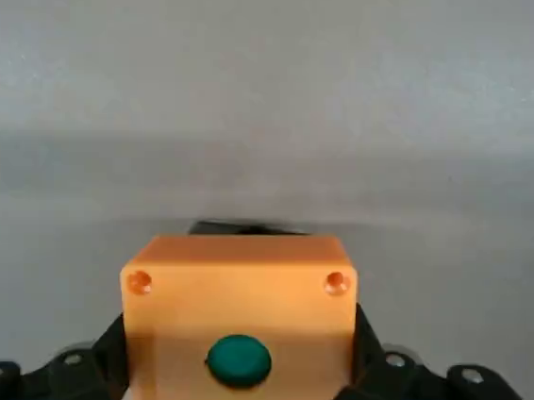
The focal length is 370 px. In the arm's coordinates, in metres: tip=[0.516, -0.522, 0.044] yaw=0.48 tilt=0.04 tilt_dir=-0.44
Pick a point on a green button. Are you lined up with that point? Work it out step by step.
Green button: pixel (237, 359)
Where the gripper would land: (247, 311)
Gap right in the picture ≈ -0.001 m
Gap up in the picture ≈ 0.002 m
Picture right, in the arm's axes = (cos(yaw), sin(yaw)) = (cos(0.48), sin(0.48)) = (0.887, 0.462)
Picture up, in the arm's axes = (-sin(yaw), cos(yaw)) = (-0.462, 0.887)
Move = gap right × picture right + gap up × picture up = -0.001 × (0.887, 0.462) + 0.002 × (-0.462, 0.887) = (-0.002, 0.001) m
Target = tip + move = (0.516, -0.522) + (-0.002, 0.001) = (0.514, -0.521) m
Length of the move = √((-0.002)² + 0.001²) = 0.002 m
Lined up (within 0.02 m)? 0.002 < 0.02, so yes
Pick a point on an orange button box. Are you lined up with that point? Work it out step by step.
Orange button box: pixel (239, 292)
Where the gripper would land: (247, 311)
Gap right in the picture ≈ 0.000 m
Gap up in the picture ≈ 0.025 m
Picture right, in the arm's axes = (cos(yaw), sin(yaw)) = (cos(0.48), sin(0.48)) = (0.887, 0.462)
Picture up, in the arm's axes = (-sin(yaw), cos(yaw)) = (-0.462, 0.887)
Move = gap right × picture right + gap up × picture up = 0.000 × (0.887, 0.462) + 0.025 × (-0.462, 0.887) = (-0.012, 0.022) m
Target = tip + move = (0.516, -0.522) + (-0.012, 0.022) = (0.504, -0.500) m
Length of the move = √((-0.012)² + 0.022²) = 0.025 m
Lined up (within 0.02 m)? 0.025 ≥ 0.02, so no
